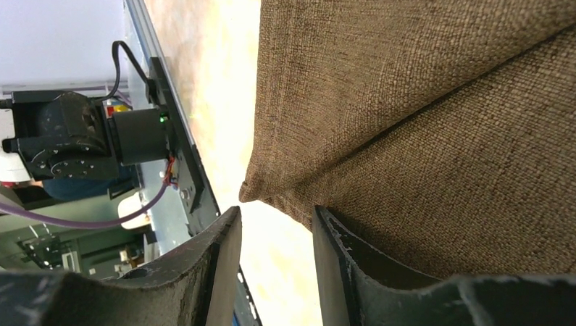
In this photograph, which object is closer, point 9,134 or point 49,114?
point 9,134

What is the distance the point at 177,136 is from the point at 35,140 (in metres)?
0.126

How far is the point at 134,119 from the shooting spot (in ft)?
1.135

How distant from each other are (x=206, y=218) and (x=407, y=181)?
0.275m

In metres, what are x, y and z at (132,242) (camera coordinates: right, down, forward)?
(-2.245, 1.150, 4.473)

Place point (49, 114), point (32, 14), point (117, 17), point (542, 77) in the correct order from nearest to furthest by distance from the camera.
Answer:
point (542, 77), point (49, 114), point (32, 14), point (117, 17)

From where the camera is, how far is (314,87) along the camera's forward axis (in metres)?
0.126

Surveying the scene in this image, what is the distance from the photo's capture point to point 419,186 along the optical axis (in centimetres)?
9.8

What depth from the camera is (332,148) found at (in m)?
0.120

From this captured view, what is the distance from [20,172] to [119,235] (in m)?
4.914

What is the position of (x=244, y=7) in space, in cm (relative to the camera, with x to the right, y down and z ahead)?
(-2.5, -9.1, 18.5)

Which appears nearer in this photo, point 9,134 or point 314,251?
point 314,251

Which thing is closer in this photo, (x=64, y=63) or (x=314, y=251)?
(x=314, y=251)

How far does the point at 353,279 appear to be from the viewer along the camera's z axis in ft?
0.235

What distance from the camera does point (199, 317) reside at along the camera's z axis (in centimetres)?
6.8

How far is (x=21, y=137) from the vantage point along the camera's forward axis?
0.278 meters

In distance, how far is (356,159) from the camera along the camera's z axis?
0.394ft

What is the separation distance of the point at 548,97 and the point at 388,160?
4.7 cm

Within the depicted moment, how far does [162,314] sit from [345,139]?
0.083 meters

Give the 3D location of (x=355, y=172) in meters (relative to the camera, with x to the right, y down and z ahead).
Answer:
(0.026, 0.004, 0.121)

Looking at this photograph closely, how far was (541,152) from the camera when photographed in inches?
2.72

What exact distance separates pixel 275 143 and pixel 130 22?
1.580 ft

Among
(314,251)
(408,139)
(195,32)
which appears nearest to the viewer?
(408,139)
